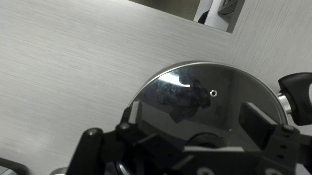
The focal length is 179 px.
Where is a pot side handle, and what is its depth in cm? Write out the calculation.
Position in the image: (296, 97)
Edge pixels: (295, 73), (295, 123)
Size in pixels = 123 − 73 = 50 px
Real size ≈ 7.3 cm
Distance from the camera = focal length × real size ÷ size in pixels = 179 × 7.3 ÷ 50 = 26.1 cm
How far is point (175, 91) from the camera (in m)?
0.241
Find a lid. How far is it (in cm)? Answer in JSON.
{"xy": [195, 97], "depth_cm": 24.2}
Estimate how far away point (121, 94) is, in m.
0.369
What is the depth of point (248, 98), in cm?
24.2
